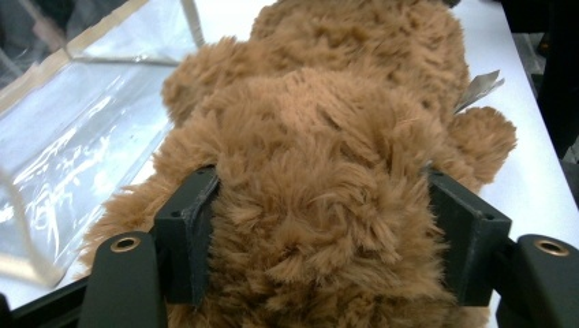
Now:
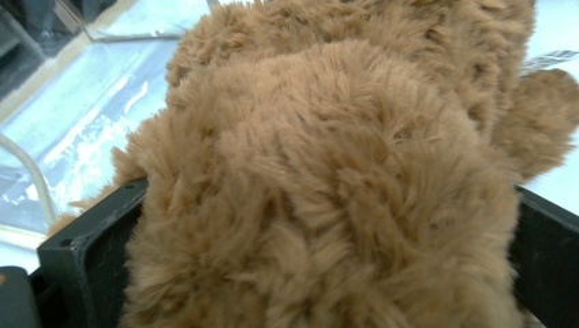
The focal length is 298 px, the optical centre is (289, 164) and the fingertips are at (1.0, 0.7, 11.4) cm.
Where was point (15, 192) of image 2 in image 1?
out of view
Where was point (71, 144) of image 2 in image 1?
[45, 164]
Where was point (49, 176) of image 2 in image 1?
[22, 196]
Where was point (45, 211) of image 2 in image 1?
[19, 233]
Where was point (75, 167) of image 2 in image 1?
[49, 188]
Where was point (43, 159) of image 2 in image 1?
[13, 178]
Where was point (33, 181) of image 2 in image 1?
[8, 199]
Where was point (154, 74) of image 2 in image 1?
[136, 97]
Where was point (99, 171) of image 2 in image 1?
[72, 194]
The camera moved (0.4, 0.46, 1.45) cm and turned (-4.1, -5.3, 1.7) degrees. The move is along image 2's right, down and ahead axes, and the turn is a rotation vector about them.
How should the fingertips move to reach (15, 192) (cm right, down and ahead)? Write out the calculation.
In image 1: out of view, so can't triangulate
Estimated depth ≈ 23.7 cm
Right of the camera ≈ -22.1 cm
Down from the camera ≈ 2.2 cm
From the fingertips = (right, down, depth) - fingertips = (-22.1, 2.2, 23.7) - (1.0, 0.7, 11.4) = (-23.1, 1.5, 12.3) cm
If I closed now, would that point be between the fingertips? no
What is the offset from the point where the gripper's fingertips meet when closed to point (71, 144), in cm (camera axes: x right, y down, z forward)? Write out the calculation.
In image 1: (45, 164)
Lens distortion: small
Corrected for the turn = (45, 164) rotated by (4.1, 5.3, -1.7) degrees = (87, 150)
Shift in x = 87 - 71 = 16 px
Pixels from centre = 87 - 289 = -202 px
Depth = (focal length * move right - pixels from centre * move ahead) / shift = (298 * 0.4 - (-202) * 1.45) / 16 = (119.2 - (-292.9)) / 16 = 412.1 / 16 = 25.8 cm
Right of the camera ≈ -19.1 cm
Down from the camera ≈ -1.8 cm
From the fingertips = (right, down, depth) - fingertips = (-19.1, -1.8, 25.8) - (1.0, 0.7, 11.4) = (-20.1, -2.5, 14.4) cm
If I closed now, would that point be between the fingertips? no
